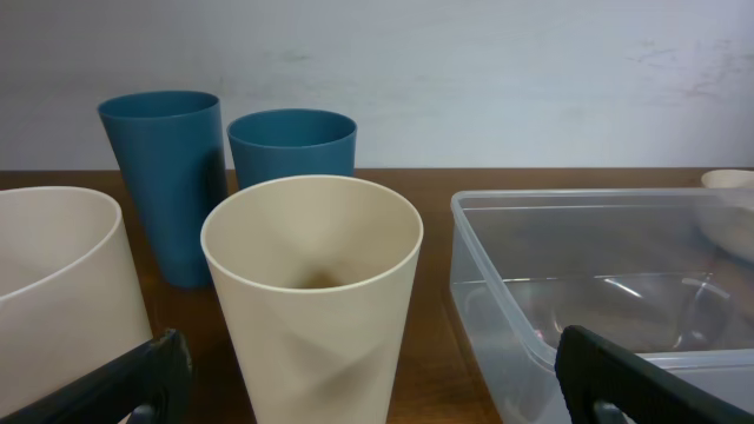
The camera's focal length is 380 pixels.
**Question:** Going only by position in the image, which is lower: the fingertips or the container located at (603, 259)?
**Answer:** The fingertips are lower in the image.

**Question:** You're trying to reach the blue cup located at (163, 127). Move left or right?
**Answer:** Going by the photo, left.

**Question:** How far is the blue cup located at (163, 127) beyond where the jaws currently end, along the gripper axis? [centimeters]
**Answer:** About 20.7 cm, forward only.

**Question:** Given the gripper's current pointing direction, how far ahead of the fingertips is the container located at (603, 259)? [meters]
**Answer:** About 0.257 m, forward only.

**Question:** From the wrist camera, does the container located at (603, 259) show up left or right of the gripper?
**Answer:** The container located at (603, 259)? right.

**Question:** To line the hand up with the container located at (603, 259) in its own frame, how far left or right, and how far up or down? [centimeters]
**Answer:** Shift 22.9 cm right and 14.1 cm down.

